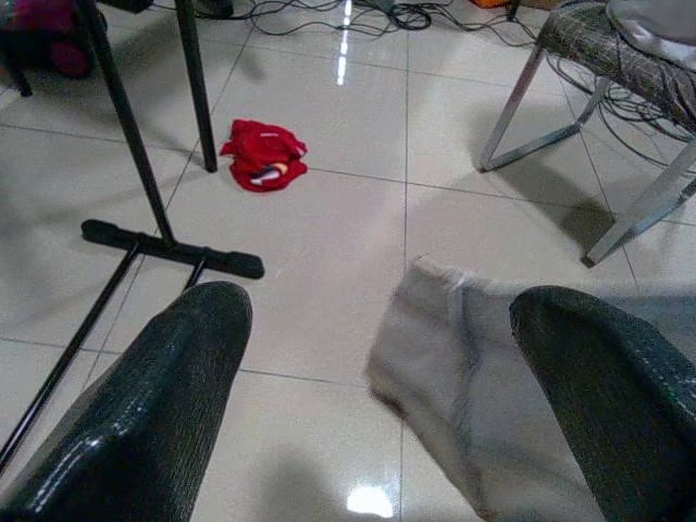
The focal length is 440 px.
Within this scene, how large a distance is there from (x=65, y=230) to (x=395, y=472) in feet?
2.73

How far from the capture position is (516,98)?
0.99m

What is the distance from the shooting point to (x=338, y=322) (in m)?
0.89

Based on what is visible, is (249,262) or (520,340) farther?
(249,262)

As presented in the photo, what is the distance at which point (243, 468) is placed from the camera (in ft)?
2.40

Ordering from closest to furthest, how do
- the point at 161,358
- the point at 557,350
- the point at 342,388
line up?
the point at 161,358, the point at 557,350, the point at 342,388

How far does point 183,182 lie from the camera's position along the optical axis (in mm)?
1056

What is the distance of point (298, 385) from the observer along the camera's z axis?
81.6 cm

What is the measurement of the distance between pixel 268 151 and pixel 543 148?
30.82 inches

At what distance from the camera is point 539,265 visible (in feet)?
3.33

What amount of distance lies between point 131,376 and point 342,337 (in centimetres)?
82.4

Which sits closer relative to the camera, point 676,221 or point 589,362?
point 589,362

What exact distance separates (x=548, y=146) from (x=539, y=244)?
1.261ft

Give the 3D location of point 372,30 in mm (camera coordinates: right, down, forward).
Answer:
(80, -814, 1535)

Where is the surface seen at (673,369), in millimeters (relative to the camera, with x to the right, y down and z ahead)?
(47, 15, 63)

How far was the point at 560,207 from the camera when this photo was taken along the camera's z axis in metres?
1.13

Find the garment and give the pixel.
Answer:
[458, 370]

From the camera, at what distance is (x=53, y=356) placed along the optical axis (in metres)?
0.79
